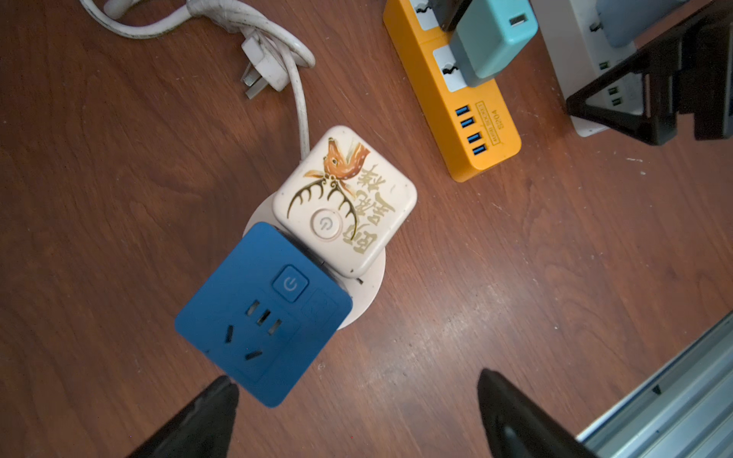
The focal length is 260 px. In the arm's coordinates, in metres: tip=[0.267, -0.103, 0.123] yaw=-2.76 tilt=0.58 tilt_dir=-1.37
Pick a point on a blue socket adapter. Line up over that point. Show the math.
Blue socket adapter: pixel (266, 313)
Where the gripper would land: (348, 323)
Error right in the image: about -0.041 m
Error up in the image: about 0.018 m
Image right, in the arm's axes = (cos(yaw), sin(yaw)) = (cos(-2.76), sin(-2.76)) = (-0.928, -0.372)
Image up, in the arm's axes = (-sin(yaw), cos(yaw)) = (0.372, -0.928)
Move = error right * image right + error up * image up = -0.041 * (-0.928, -0.372) + 0.018 * (0.372, -0.928) = (0.045, -0.001) m
Goal = tip + move = (0.267, -0.103) + (0.045, -0.001) = (0.312, -0.104) m
Distance to move = sqrt(0.045^2 + (-0.001)^2) = 0.045 m
Lined up already (within 0.02 m)? 0.045 >= 0.02, so no
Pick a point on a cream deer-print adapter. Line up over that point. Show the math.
Cream deer-print adapter: pixel (344, 199)
Where the gripper would land: (348, 323)
Error right in the image: about -0.006 m
Error up in the image: about 0.067 m
Image right, in the arm's axes = (cos(yaw), sin(yaw)) = (cos(-2.76), sin(-2.76)) = (-0.928, -0.372)
Image up, in the arm's axes = (-sin(yaw), cos(yaw)) = (0.372, -0.928)
Move = error right * image right + error up * image up = -0.006 * (-0.928, -0.372) + 0.067 * (0.372, -0.928) = (0.030, -0.060) m
Goal = tip + move = (0.267, -0.103) + (0.030, -0.060) = (0.297, -0.163) m
Distance to move = sqrt(0.030^2 + (-0.060)^2) = 0.067 m
Lined up already (within 0.02 m)? 0.067 >= 0.02, so no
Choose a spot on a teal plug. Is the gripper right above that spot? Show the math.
Teal plug: pixel (491, 35)
Where the gripper would land: (348, 323)
Error right in the image: about 0.088 m
Error up in the image: about 0.173 m
Image right, in the arm's axes = (cos(yaw), sin(yaw)) = (cos(-2.76), sin(-2.76)) = (-0.928, -0.372)
Image up, in the arm's axes = (-sin(yaw), cos(yaw)) = (0.372, -0.928)
Move = error right * image right + error up * image up = 0.088 * (-0.928, -0.372) + 0.173 * (0.372, -0.928) = (-0.017, -0.193) m
Goal = tip + move = (0.267, -0.103) + (-0.017, -0.193) = (0.250, -0.296) m
Distance to move = sqrt((-0.017)^2 + (-0.193)^2) = 0.194 m
Lined up (within 0.02 m)? 0.194 >= 0.02, so no
